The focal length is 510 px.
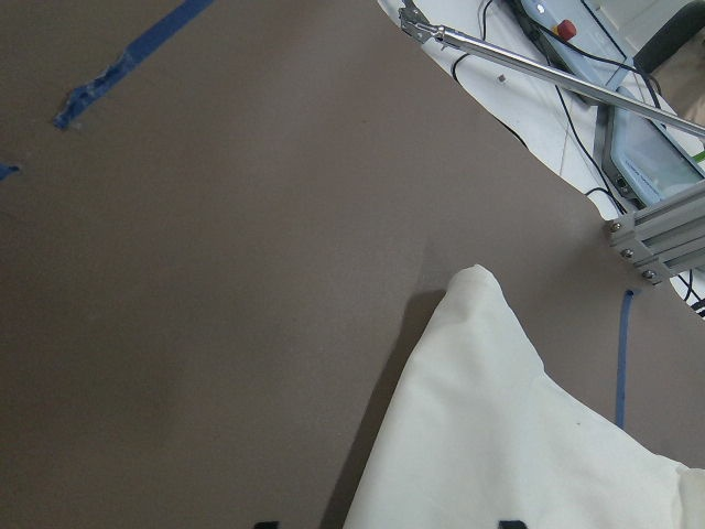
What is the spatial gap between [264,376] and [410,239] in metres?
0.135

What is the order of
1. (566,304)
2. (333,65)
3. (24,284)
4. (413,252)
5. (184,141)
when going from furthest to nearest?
1. (566,304)
2. (333,65)
3. (413,252)
4. (184,141)
5. (24,284)

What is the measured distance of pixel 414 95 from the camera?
0.381m

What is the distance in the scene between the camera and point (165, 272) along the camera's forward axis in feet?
0.749

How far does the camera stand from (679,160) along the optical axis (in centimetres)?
87.9

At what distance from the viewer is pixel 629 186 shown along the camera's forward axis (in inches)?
28.96

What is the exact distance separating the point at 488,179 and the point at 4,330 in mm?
324

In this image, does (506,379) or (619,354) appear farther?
(619,354)

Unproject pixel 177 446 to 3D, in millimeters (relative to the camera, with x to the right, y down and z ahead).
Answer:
(-70, 72, 205)

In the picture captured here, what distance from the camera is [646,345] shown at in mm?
435

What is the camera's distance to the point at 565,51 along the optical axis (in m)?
0.757

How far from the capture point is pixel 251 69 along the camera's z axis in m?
0.301

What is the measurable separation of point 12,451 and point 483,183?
12.94 inches

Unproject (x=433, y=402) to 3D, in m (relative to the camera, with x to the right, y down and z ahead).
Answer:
(0.042, 0.071, 0.269)

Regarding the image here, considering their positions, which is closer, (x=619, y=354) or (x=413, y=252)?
(x=413, y=252)

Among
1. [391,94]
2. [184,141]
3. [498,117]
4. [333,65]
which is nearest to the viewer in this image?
[184,141]

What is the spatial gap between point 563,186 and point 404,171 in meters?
0.184

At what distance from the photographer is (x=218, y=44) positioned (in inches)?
11.57

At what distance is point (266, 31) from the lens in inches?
12.57

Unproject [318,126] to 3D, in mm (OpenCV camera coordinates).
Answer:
(-21, -87, 314)

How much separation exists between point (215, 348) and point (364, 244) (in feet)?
0.364

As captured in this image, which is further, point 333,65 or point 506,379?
point 333,65

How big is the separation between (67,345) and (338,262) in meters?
0.139
